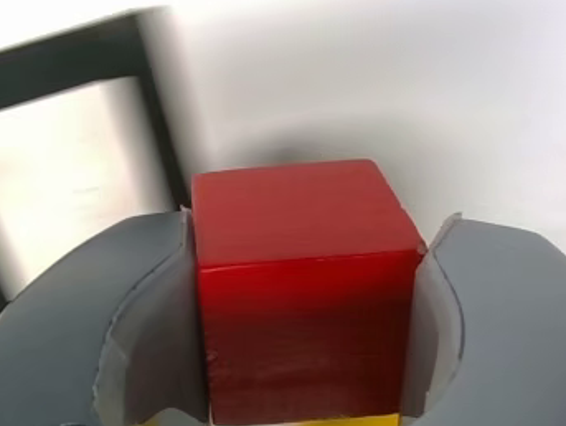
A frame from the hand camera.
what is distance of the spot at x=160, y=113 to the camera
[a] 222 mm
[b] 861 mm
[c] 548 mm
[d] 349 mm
a
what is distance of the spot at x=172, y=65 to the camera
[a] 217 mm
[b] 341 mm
a
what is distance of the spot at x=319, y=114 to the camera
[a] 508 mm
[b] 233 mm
b
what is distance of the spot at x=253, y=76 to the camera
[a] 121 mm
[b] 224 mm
b
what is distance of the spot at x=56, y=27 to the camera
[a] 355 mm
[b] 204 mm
b
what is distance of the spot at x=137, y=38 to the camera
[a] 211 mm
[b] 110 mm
a
